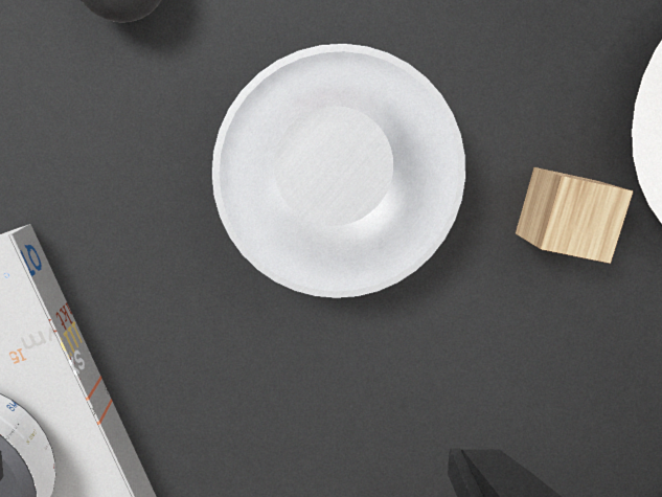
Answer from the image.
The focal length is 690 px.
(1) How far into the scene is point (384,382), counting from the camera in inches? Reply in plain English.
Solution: It's about 14.2in away.
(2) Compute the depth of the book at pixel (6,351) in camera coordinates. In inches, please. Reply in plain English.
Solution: It's 12.4in away.
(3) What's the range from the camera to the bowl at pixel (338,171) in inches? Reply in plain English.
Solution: 13.0in from the camera.
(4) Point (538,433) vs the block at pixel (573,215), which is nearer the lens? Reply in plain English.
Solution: I'd say the block at pixel (573,215).
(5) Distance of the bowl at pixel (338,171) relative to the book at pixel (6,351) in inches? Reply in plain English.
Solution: I'd say 6.9in.
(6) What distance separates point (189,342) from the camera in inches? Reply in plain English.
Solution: About 13.7in from the camera.
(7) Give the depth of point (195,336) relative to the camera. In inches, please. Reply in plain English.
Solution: Roughly 13.7in from the viewpoint.
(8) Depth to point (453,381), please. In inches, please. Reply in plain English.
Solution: Close to 14.3in.
